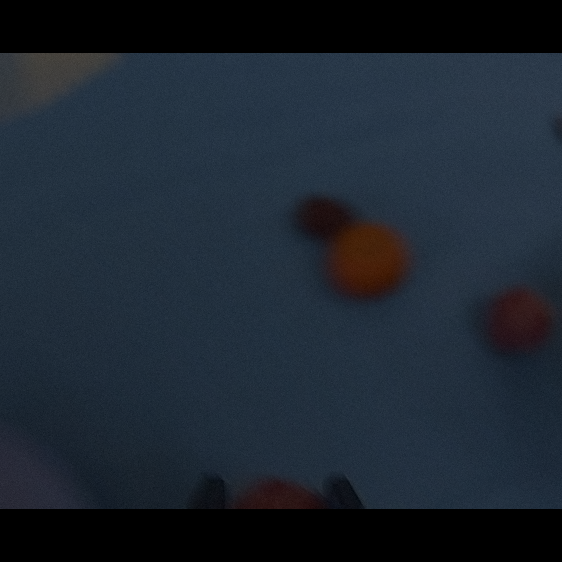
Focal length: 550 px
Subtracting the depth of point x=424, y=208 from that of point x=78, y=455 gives -6cm.
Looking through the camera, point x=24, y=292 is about 28cm away.
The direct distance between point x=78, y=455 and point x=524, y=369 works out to 22cm.
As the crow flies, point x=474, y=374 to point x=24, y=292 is 24cm.
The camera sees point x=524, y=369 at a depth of 25cm.
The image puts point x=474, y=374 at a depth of 25cm.
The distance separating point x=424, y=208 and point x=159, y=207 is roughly 15cm.
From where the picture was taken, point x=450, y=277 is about 27cm away.
